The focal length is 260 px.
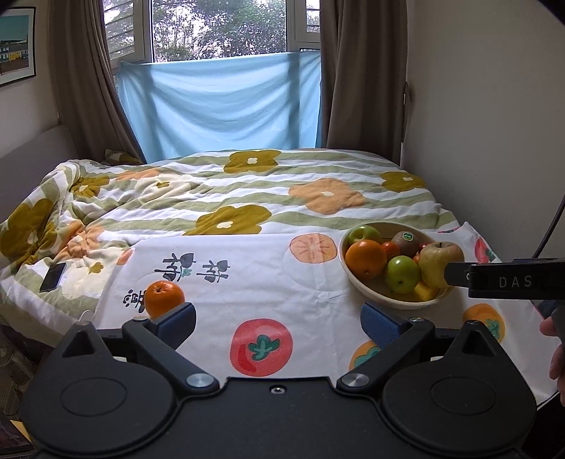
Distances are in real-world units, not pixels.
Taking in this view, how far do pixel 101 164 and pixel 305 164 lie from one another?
1244mm

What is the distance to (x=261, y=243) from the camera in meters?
0.47

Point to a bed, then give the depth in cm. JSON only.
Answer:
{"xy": [247, 191], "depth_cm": 101.6}

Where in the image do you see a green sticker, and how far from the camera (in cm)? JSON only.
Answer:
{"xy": [408, 236], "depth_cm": 40.2}

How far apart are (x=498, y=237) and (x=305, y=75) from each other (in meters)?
1.37

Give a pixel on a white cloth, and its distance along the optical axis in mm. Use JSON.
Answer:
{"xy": [268, 282], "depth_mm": 392}

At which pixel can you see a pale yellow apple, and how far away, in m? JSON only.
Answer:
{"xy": [438, 261], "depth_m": 0.307}

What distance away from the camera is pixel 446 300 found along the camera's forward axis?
343mm

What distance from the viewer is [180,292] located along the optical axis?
33.5cm

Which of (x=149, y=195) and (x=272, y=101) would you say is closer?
(x=149, y=195)

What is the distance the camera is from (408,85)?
1185mm

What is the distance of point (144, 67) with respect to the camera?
1214 mm

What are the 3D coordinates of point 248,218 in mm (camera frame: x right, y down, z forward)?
(-97, -90, 853)

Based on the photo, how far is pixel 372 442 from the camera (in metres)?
0.04

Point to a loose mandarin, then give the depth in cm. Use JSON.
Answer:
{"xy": [164, 298], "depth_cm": 31.6}

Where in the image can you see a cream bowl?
(367, 288)

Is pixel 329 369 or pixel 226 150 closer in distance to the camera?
pixel 329 369

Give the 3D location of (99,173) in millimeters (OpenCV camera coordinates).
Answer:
(-972, -393, 1156)

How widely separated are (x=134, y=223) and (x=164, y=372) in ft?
3.18

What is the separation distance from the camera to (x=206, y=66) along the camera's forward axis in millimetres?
1283

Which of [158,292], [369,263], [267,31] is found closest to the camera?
[158,292]

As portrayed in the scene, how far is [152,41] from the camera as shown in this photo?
1.13 m

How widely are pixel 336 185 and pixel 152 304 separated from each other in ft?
2.95
